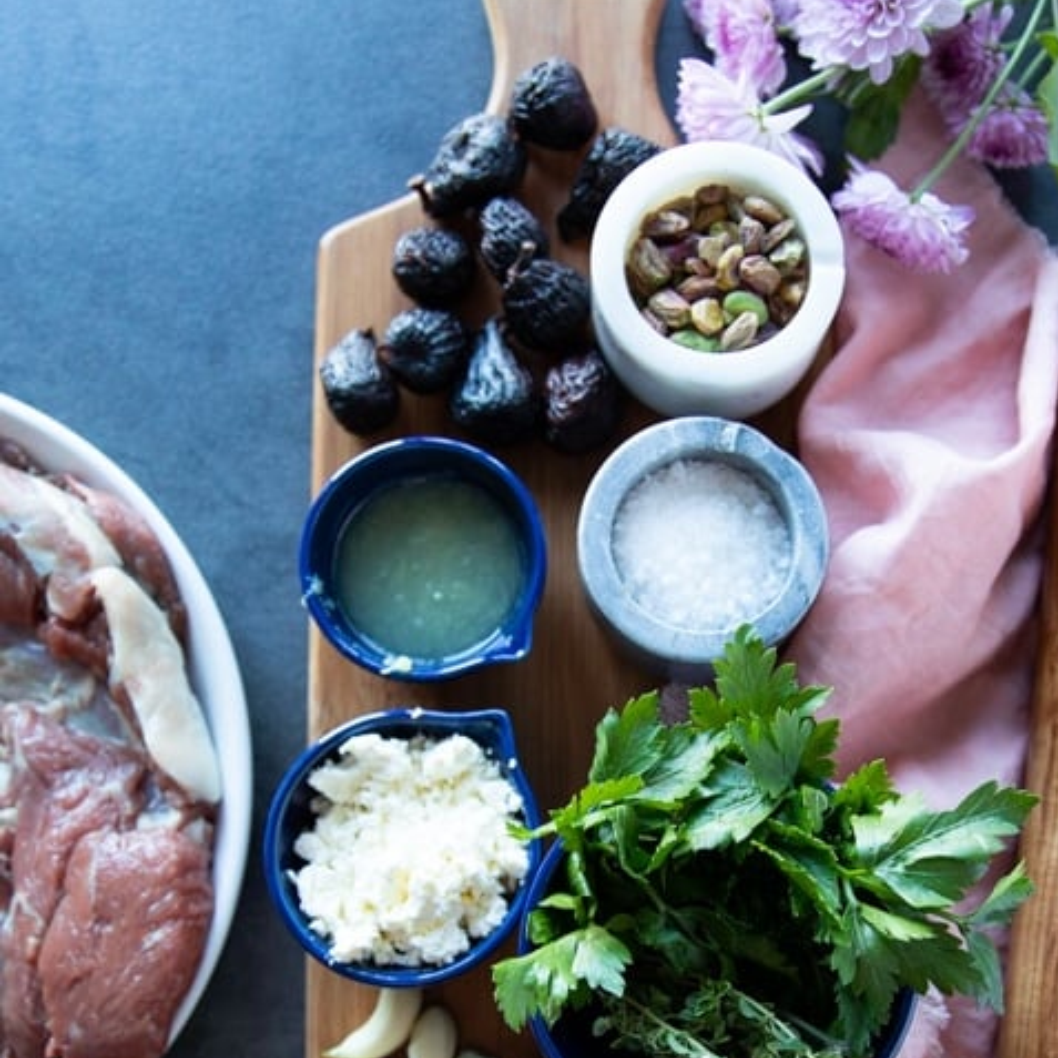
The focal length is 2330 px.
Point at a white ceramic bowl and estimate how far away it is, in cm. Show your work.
Location: (684, 364)
Edge pixels: (693, 413), (733, 143)
Size in the image = sqrt((733 - 693)**2 + (413 - 143)**2) = 273 px
Actual size ~ 7.2 cm
Distance from the camera = focal length * actual size / size in the image = 2330 * 7.2 / 273 = 61.5 cm
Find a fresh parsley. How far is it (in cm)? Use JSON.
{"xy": [768, 921], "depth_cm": 55.0}
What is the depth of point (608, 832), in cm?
53.8
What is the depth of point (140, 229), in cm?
70.2
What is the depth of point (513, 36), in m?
0.655
